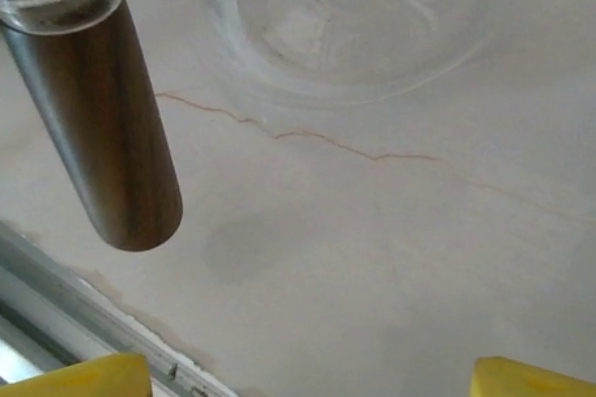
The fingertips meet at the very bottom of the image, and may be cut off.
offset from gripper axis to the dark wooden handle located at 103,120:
left by 36 mm; up by 44 mm
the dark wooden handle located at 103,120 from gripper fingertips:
59 mm
